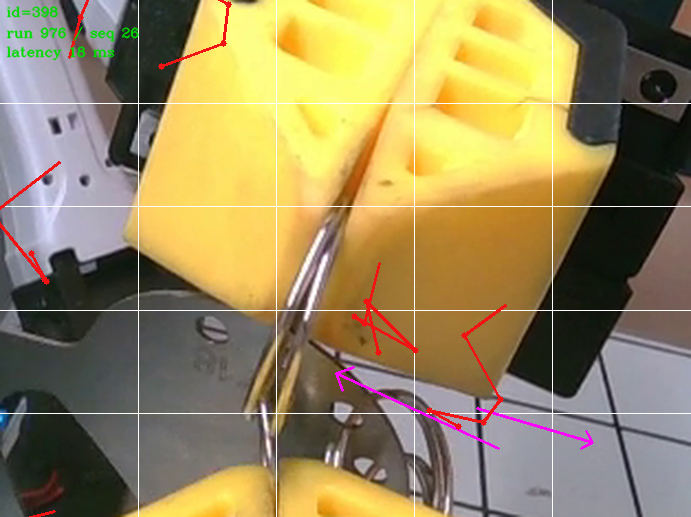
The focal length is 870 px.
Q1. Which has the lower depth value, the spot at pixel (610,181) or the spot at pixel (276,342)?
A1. The spot at pixel (276,342) is closer.

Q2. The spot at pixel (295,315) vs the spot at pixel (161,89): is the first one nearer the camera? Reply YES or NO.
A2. YES

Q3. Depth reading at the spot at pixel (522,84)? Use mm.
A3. Its depth is about 110 mm.

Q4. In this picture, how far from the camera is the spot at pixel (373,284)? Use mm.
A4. Depth: 84 mm.

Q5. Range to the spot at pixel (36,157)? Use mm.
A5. Approximately 392 mm.

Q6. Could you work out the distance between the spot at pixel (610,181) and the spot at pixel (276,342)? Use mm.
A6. Somewhere around 91 mm.

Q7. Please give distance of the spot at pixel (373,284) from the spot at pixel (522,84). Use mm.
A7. Straight line: 41 mm.

